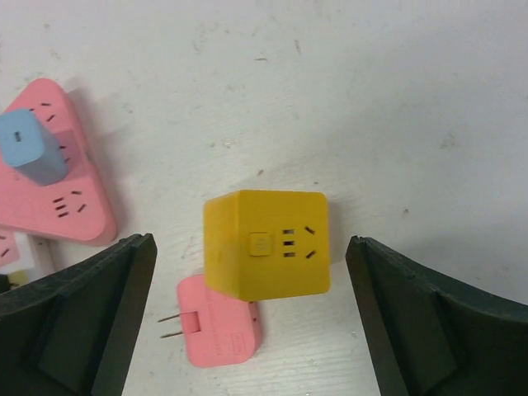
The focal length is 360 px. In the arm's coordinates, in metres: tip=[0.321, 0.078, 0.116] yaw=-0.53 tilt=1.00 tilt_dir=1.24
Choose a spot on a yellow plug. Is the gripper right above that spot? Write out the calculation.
Yellow plug: pixel (266, 226)
Going straight down, the gripper lands at: (274, 239)
Gap right in the picture ≈ -0.005 m
Gap up in the picture ≈ 0.008 m
Picture right, in the arm's axes = (cos(yaw), sin(yaw)) = (cos(-0.53), sin(-0.53)) = (0.863, -0.506)
Picture up, in the arm's axes = (-sin(yaw), cos(yaw)) = (0.506, 0.863)
Move = gap right × picture right + gap up × picture up = -0.005 × (0.863, -0.506) + 0.008 × (0.506, 0.863) = (0.000, 0.009) m
Goal = tip + move = (0.321, 0.078) + (0.000, 0.009) = (0.321, 0.087) m
Distance to move = √(0.000² + 0.009²) = 0.009 m
Lined up (within 0.02 m)? 0.009 < 0.02, so yes
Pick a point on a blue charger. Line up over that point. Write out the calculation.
Blue charger: pixel (27, 144)
Going straight down, the gripper lands at: (274, 239)
Gap right in the picture ≈ -0.172 m
Gap up in the picture ≈ 0.063 m
Picture right, in the arm's axes = (cos(yaw), sin(yaw)) = (cos(-0.53), sin(-0.53)) = (0.863, -0.506)
Picture up, in the arm's axes = (-sin(yaw), cos(yaw)) = (0.506, 0.863)
Move = gap right × picture right + gap up × picture up = -0.172 × (0.863, -0.506) + 0.063 × (0.506, 0.863) = (-0.117, 0.141) m
Goal = tip + move = (0.321, 0.078) + (-0.117, 0.141) = (0.204, 0.219) m
Distance to move = √((-0.117)² + 0.141²) = 0.183 m
Lined up before moving (within 0.02 m)? 0.183 ≥ 0.02, so no
